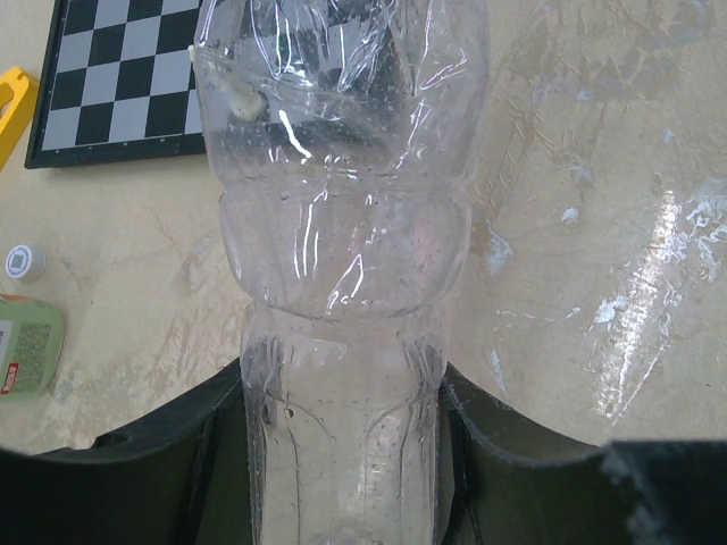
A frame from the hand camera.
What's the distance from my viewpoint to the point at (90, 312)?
Approximately 35.0cm.

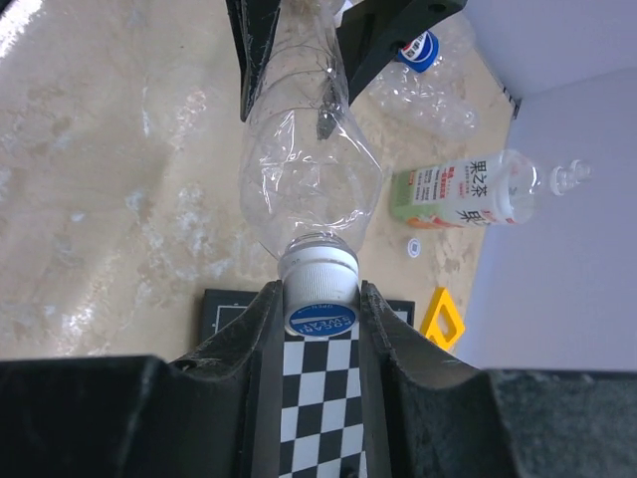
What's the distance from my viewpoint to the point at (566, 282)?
Approximately 62.9cm.

